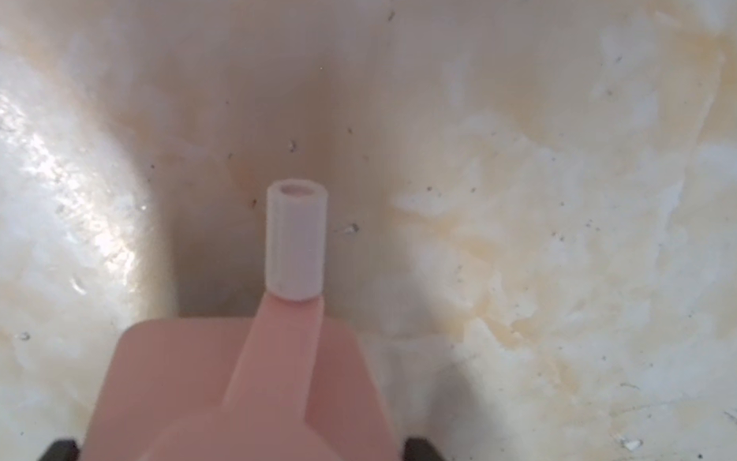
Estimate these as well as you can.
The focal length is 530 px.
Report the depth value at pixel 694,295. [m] About 0.222 meters
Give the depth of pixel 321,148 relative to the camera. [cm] About 14.1 centimeters
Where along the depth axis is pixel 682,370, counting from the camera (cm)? About 24.3 centimeters
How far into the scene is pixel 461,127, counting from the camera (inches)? About 6.0 inches
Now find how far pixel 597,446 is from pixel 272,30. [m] About 0.211 meters
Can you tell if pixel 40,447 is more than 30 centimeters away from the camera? No
